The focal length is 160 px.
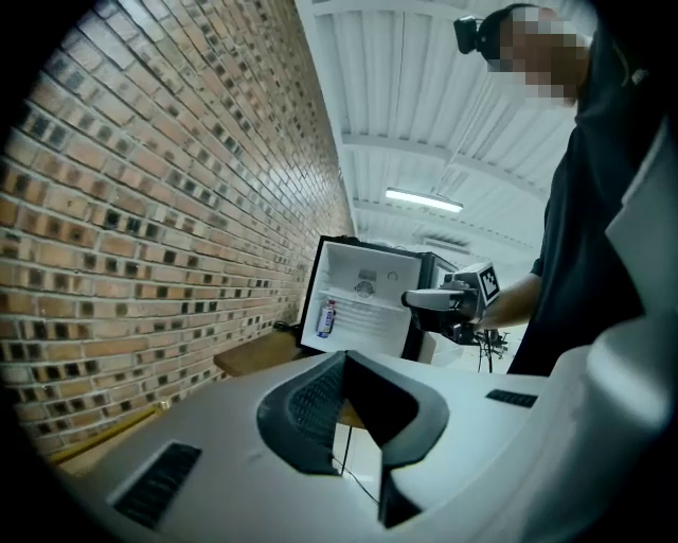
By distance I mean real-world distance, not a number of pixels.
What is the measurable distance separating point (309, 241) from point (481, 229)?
12.162 ft

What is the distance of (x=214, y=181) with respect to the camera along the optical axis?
467 millimetres

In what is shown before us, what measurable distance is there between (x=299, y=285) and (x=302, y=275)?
10.8 centimetres

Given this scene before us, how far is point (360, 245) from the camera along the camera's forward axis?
0.598 metres

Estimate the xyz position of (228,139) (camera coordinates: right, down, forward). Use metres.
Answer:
(-0.445, -0.512, 0.443)

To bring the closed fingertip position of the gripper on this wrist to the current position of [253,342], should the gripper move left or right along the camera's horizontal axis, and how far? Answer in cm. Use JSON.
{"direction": "left", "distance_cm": 36.0}

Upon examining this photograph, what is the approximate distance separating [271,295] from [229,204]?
680 millimetres

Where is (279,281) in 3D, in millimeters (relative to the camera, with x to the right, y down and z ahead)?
(-462, 90, 1134)

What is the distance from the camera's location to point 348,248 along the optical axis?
0.623m

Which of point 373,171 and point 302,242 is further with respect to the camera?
point 373,171

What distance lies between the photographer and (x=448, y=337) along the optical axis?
261mm

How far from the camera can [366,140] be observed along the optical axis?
1.655 m

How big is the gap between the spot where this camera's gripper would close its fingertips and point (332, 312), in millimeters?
595

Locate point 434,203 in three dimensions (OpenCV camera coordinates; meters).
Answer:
(1.339, -0.953, 2.005)

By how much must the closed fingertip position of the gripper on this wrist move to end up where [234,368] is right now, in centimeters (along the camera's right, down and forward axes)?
(-31.7, 23.4, 25.6)

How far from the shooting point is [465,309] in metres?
0.236

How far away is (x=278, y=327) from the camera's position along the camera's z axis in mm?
784

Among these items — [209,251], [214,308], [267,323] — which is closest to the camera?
[209,251]

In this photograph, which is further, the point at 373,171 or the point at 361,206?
the point at 361,206

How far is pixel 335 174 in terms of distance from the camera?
1703 millimetres

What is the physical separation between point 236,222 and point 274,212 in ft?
0.980

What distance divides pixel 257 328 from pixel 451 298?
1.098m

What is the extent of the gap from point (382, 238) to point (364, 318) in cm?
397.7

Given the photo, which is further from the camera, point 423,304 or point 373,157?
point 373,157

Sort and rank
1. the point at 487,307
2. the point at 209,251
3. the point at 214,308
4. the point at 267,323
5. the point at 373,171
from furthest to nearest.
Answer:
the point at 373,171 → the point at 267,323 → the point at 214,308 → the point at 209,251 → the point at 487,307

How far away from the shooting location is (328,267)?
0.722 m

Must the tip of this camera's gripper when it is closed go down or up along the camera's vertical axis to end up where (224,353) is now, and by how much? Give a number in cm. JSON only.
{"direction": "down", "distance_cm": 22.0}
